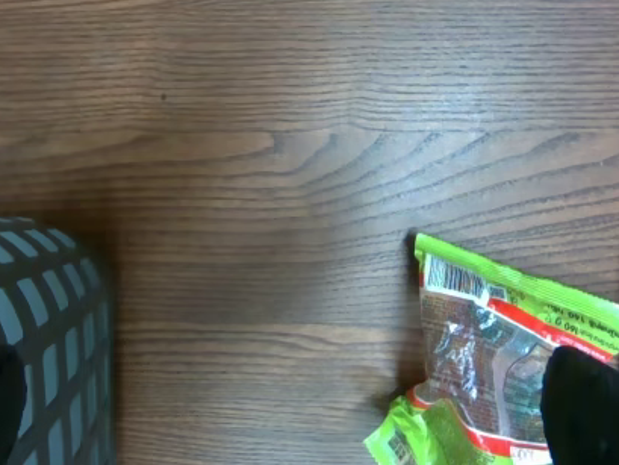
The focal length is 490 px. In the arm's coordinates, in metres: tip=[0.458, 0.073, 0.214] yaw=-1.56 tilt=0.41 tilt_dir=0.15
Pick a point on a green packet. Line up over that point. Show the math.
Green packet: pixel (501, 314)
Where the gripper would land: (294, 235)
Error right in the image ≈ 0.117 m
Error up in the image ≈ -0.037 m
Image right, in the arm's axes = (cos(yaw), sin(yaw)) = (cos(-1.56), sin(-1.56)) = (0.011, -1.000)
Image up, in the arm's axes = (-sin(yaw), cos(yaw)) = (1.000, 0.011)
Move = error right · image right + error up · image up = 0.117 · (0.011, -1.000) + (-0.037) · (1.000, 0.011) = (-0.036, -0.117) m
New position = tip + move = (0.458, 0.073) + (-0.036, -0.117) = (0.422, -0.044) m
Distance to move = √((-0.036)² + (-0.117)²) = 0.122 m
Lined up before the move (within 0.02 m)? 0.122 ≥ 0.02, so no
